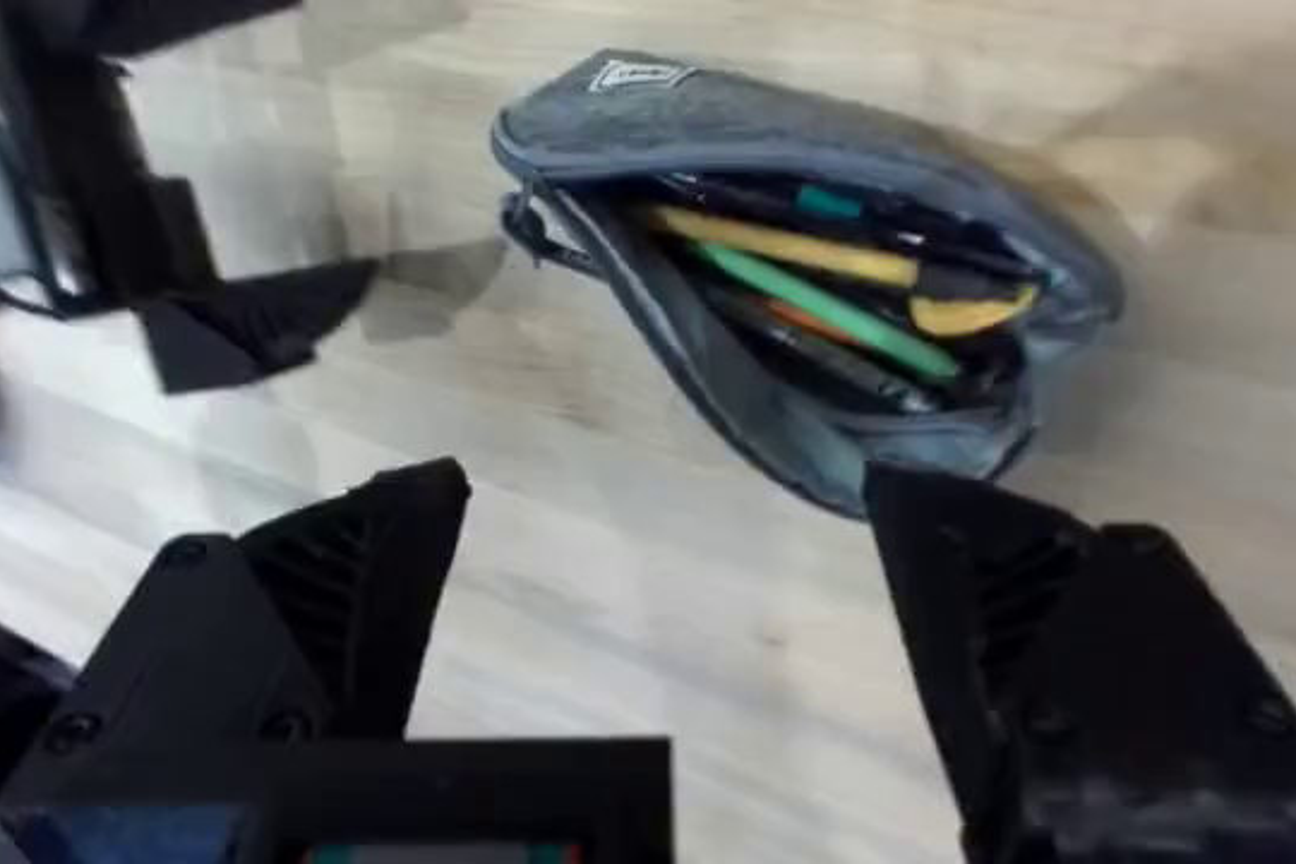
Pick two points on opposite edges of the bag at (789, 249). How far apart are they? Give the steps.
Actual size ~ 21.7 cm
Opposite edges: (553, 81), (1034, 424)
Size in pixels = sqrt((1034 - 553)**2 + (424 - 81)**2) = 591 px
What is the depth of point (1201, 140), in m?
0.291
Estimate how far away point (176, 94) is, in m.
0.493
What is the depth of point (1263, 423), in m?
0.300
